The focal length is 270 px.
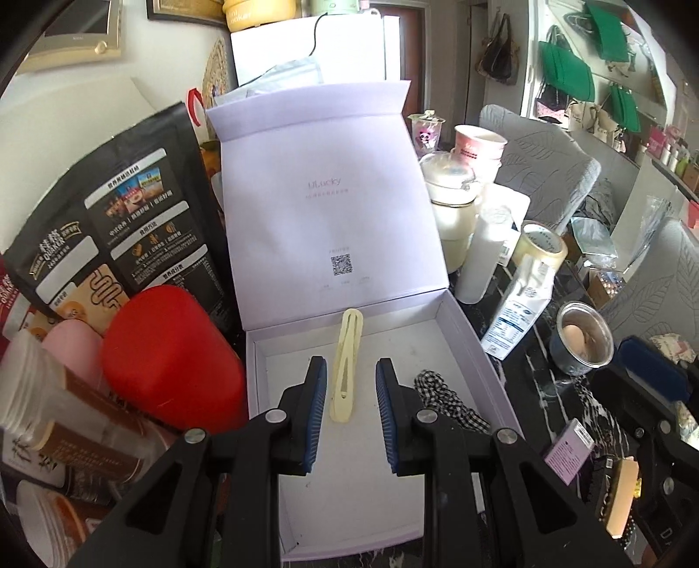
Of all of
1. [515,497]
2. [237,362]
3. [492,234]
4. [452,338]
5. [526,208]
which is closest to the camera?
[515,497]

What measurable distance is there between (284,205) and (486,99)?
95.99 inches

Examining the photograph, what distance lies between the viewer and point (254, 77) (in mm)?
573

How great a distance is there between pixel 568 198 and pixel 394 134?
0.404m

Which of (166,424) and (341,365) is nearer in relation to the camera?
(166,424)

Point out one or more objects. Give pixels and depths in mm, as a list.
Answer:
- pale yellow plastic hair clip [346,366]: 256 mm
- open lilac cardboard gift box [476,345]: 239 mm

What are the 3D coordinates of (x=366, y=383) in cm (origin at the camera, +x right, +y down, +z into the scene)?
(1.9, 9.3, 27.2)

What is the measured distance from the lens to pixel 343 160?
266 millimetres

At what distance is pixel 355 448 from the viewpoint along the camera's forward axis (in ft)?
0.748

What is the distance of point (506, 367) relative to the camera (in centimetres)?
27.3

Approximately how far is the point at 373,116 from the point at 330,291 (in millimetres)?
217

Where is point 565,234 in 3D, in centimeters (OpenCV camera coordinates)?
(142.5, -40.2, 129.7)

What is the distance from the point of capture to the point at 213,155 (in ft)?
1.189

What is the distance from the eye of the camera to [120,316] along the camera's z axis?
0.155 metres

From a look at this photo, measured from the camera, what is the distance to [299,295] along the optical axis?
0.262 meters

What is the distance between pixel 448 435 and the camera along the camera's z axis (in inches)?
2.66

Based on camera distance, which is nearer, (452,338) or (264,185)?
(264,185)

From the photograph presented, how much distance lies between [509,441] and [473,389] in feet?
0.701
